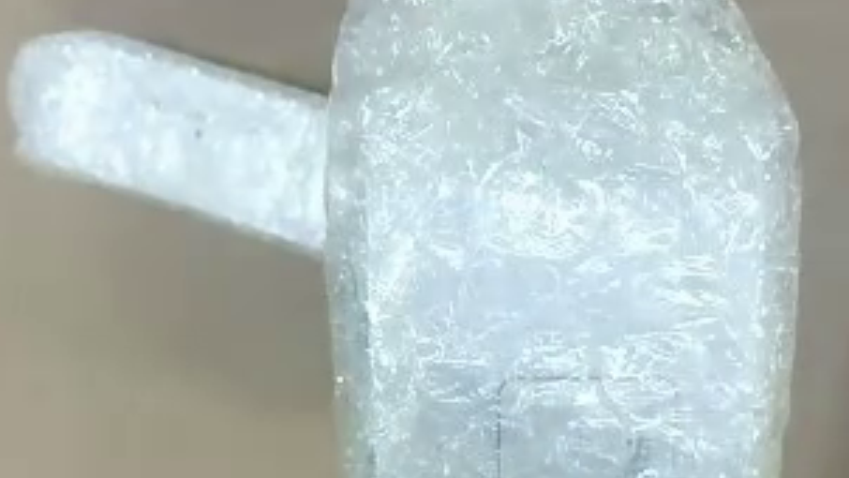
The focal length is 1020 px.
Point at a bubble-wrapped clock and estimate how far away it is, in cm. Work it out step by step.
Pixel: (566, 321)
Edges: (335, 368), (791, 368)
Apparent size = 791 - 335 = 456 px
Real size ≈ 5.0 cm
Depth = focal length × real size / apparent size = 1020 × 5.0 / 456 = 11.2 cm
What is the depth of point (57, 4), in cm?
41.9
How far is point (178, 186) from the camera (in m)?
0.348
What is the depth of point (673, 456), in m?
0.109
